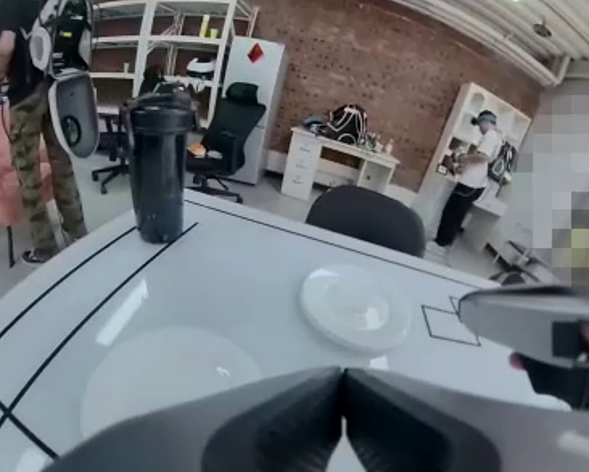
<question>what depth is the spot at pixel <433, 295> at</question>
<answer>0.372 metres</answer>
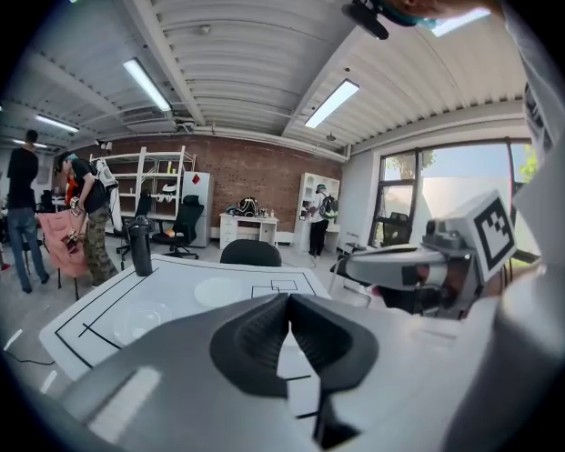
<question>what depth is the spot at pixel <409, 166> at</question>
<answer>1.964 metres</answer>
